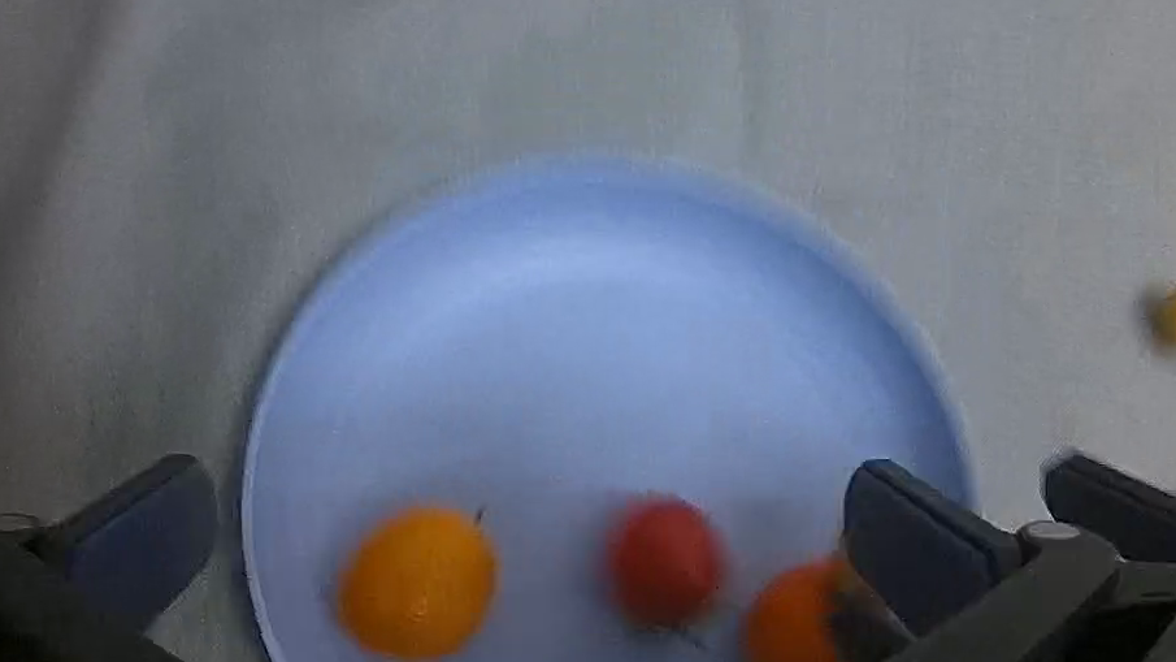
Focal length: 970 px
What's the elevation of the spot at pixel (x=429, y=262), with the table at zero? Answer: 19 mm
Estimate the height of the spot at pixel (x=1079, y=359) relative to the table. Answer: 0 mm
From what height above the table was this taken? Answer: 252 mm
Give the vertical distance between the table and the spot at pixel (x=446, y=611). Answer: 29 mm
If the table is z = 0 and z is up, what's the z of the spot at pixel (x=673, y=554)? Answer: 21 mm
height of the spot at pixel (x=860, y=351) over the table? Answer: 16 mm
